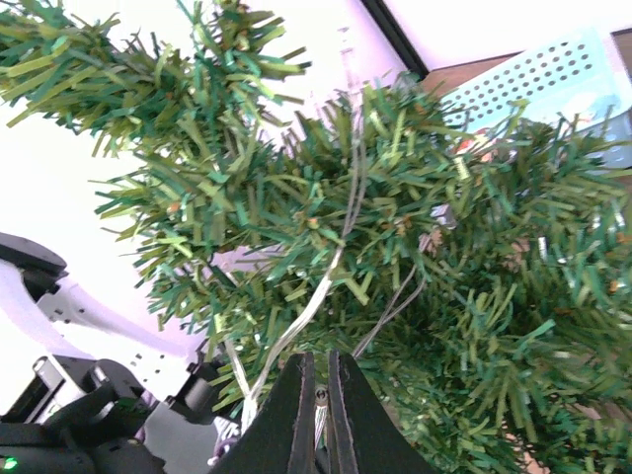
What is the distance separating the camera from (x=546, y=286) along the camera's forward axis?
161 millimetres

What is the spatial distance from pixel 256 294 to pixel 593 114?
0.506 meters

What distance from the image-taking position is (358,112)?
0.385 feet

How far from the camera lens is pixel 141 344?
0.462 meters

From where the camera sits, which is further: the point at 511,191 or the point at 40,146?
the point at 40,146

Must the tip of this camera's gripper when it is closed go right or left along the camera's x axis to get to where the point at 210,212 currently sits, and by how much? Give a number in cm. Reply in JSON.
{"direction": "left", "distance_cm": 3.0}

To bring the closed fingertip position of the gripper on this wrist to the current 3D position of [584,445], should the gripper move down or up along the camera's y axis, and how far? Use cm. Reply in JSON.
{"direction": "down", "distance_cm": 5.1}

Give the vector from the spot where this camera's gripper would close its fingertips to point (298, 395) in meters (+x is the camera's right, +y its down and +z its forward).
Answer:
(-0.005, -0.004, -0.022)

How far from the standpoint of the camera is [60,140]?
64.2cm

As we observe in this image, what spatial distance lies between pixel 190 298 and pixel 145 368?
383mm

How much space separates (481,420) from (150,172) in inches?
6.51

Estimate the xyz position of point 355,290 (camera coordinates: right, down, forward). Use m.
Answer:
(0.012, 0.015, 0.111)

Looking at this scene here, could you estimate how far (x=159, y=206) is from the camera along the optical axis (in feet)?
0.435

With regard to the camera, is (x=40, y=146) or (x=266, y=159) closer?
(x=266, y=159)

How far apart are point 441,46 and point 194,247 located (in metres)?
0.886

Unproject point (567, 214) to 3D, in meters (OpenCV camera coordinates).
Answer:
(0.091, -0.008, 0.138)

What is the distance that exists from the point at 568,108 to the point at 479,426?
465 mm

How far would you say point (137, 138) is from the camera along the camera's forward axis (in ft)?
0.392

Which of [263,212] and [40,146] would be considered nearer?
[263,212]

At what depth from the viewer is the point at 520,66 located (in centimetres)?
54.9

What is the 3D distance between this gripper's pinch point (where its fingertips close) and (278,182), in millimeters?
55

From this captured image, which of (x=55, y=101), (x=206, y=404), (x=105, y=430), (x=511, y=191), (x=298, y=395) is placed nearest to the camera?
(x=298, y=395)

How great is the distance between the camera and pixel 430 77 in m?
0.885

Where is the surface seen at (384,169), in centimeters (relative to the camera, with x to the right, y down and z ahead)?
(2.1, -2.0, 11.5)

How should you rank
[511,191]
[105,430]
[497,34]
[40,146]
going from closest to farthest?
[511,191] < [105,430] < [40,146] < [497,34]

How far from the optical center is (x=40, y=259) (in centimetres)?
41.5

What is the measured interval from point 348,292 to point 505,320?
5.9 centimetres
